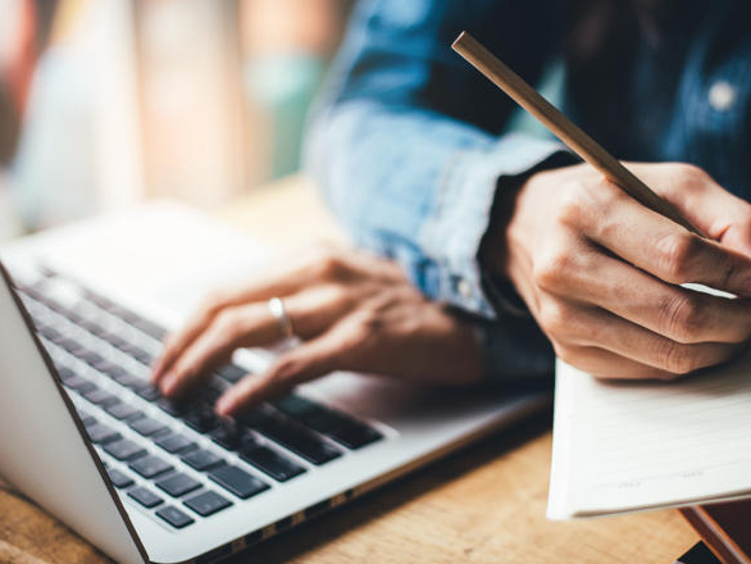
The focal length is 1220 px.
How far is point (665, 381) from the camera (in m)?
0.47
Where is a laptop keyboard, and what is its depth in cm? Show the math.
Location: (172, 432)
Edges: (18, 291), (292, 478)
Apparent span = sqrt((292 - 18)^2 + (478 - 291)^2) = 332 px
Actual span: about 13.9 cm
Distance = focal length * actual span / apparent span = 1220 * 13.9 / 332 = 51.1 cm
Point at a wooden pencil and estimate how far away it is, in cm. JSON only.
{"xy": [590, 150], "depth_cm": 43.5}
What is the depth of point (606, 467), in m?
0.42
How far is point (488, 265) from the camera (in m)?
0.56
